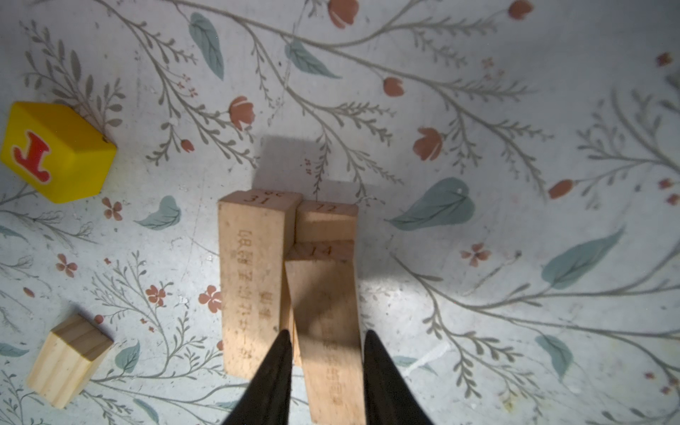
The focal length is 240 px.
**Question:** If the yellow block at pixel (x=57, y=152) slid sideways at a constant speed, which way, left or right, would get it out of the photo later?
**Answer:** right

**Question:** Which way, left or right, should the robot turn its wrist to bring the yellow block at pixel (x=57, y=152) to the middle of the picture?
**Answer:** left

